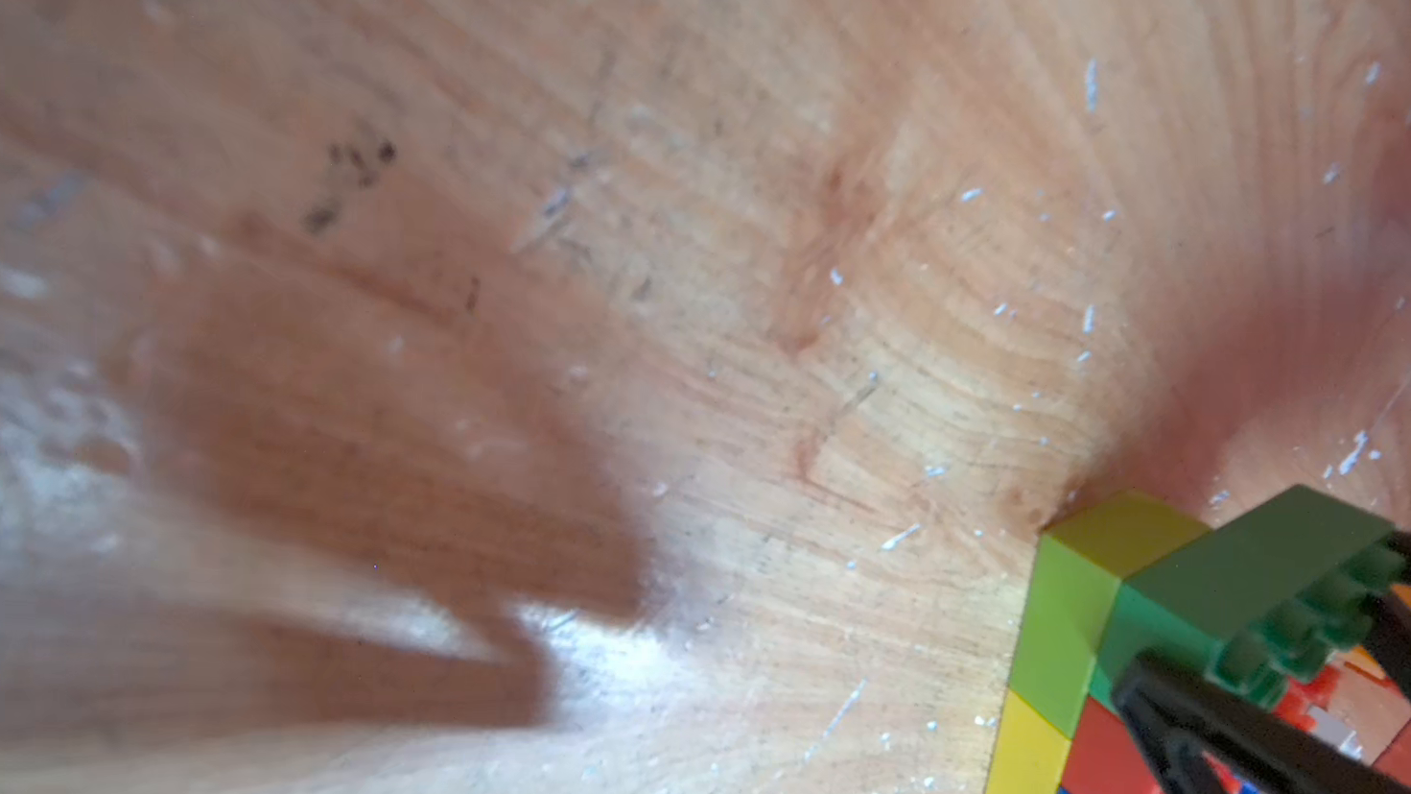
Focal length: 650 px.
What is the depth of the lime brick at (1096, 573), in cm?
15.3
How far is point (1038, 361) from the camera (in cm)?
12.2
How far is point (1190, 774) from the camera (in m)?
0.14
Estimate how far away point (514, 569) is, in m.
0.09
